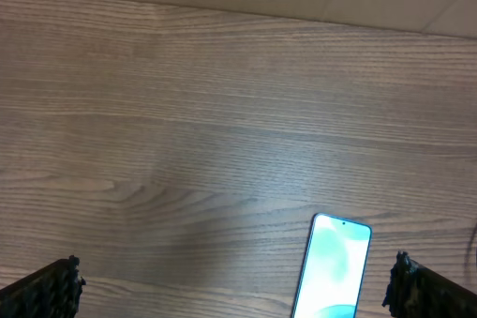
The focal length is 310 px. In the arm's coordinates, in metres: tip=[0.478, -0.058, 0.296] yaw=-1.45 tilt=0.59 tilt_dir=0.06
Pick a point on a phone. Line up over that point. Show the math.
Phone: at (324, 309)
Where the gripper would land: (214, 225)
Gap right in the picture ≈ 0.138 m
Gap up in the picture ≈ -0.100 m
Picture right, in the arm's axes = (cos(yaw), sin(yaw)) = (cos(-1.45), sin(-1.45)) = (0.121, -0.993)
Picture up, in the arm's axes = (-sin(yaw), cos(yaw)) = (0.993, 0.121)
Move = gap right · picture right + gap up · picture up = 0.138 · (0.121, -0.993) + (-0.100) · (0.993, 0.121) = (-0.083, -0.149) m
New position = tip + move = (0.478, -0.058) + (-0.083, -0.149) = (0.395, -0.207) m
Distance to move = √((-0.083)² + (-0.149)²) = 0.171 m
Lined up to begin with (within 0.02 m)? 0.171 ≥ 0.02, so no
